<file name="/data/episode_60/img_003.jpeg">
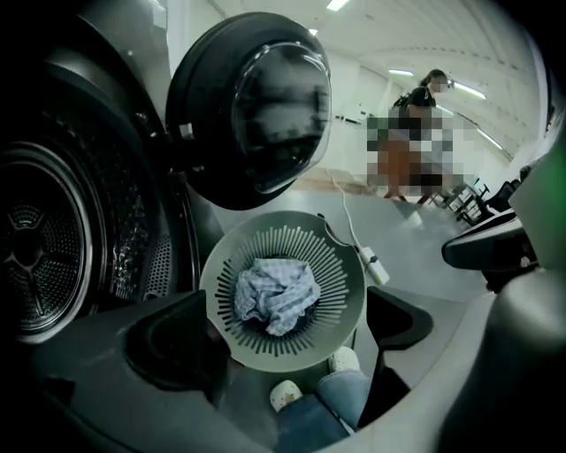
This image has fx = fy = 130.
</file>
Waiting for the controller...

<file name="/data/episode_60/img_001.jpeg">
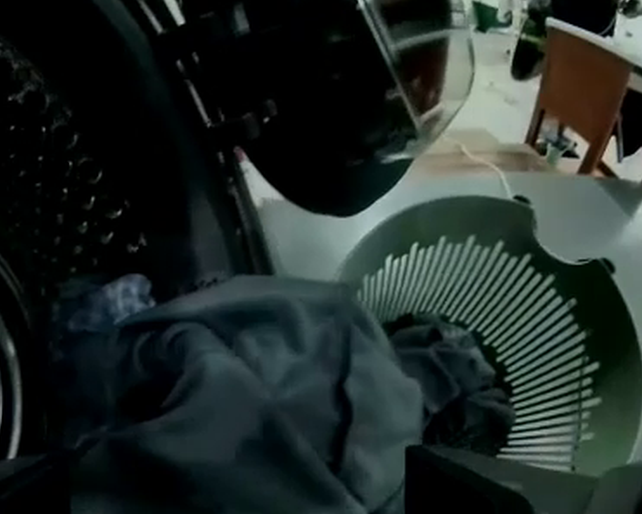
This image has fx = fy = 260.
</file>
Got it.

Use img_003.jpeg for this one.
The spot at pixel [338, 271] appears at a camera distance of 35.8 cm.
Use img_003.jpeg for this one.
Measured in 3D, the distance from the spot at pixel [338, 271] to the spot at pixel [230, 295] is 31.1 cm.
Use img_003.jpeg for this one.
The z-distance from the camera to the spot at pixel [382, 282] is 51.2 cm.
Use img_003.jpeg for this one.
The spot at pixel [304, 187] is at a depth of 102.6 cm.
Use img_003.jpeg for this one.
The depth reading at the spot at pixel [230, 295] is 33.3 cm.
